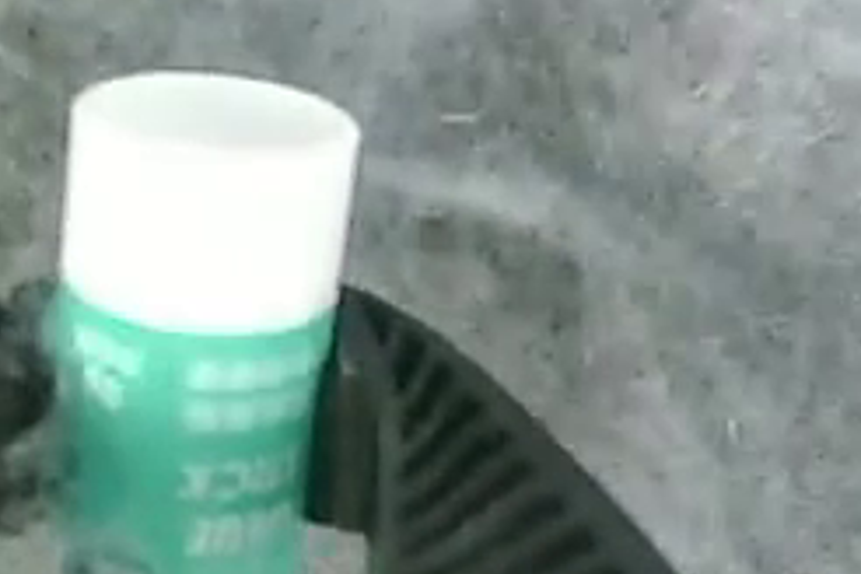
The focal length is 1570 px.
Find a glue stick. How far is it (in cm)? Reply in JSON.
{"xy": [194, 428], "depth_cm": 11.6}
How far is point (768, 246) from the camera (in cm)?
17.8
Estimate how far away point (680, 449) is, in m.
0.18
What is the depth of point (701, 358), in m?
0.18
